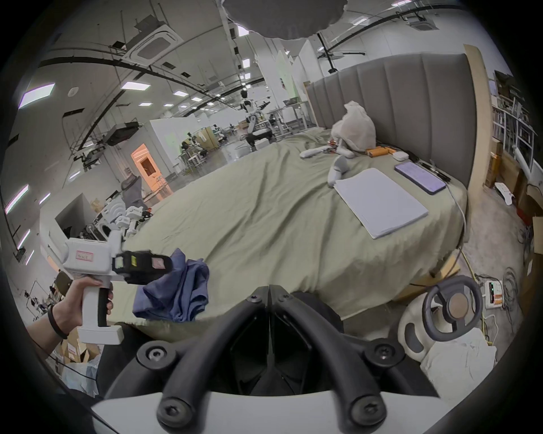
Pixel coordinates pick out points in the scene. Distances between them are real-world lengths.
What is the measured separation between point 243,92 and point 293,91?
1.29 metres

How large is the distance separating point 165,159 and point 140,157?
4.500 ft

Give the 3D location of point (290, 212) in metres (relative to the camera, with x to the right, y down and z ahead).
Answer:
(0.046, -0.012, 0.404)

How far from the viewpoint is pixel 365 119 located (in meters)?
0.44

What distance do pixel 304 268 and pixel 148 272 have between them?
0.901 feet

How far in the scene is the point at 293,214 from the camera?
39.6cm

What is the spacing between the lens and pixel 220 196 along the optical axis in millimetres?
687

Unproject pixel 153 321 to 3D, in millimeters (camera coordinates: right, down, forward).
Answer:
(-292, 257, 267)

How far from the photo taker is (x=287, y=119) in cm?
466.9

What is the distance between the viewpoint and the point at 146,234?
73.0 cm

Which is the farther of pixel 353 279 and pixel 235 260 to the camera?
pixel 235 260

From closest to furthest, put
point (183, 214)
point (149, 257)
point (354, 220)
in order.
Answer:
point (149, 257), point (354, 220), point (183, 214)

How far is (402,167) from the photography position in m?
0.36

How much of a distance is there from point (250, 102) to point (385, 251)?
4398 millimetres

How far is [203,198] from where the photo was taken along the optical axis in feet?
2.48

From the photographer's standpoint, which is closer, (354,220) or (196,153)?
(354,220)

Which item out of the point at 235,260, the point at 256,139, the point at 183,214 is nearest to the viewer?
the point at 235,260

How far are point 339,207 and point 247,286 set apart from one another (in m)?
0.26

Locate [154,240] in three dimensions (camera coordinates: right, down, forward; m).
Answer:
(-0.548, 0.106, 0.619)

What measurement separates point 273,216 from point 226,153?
203.01 inches

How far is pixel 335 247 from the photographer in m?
0.27

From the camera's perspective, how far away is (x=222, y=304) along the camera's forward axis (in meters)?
0.26

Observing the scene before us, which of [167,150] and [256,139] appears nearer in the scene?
[256,139]
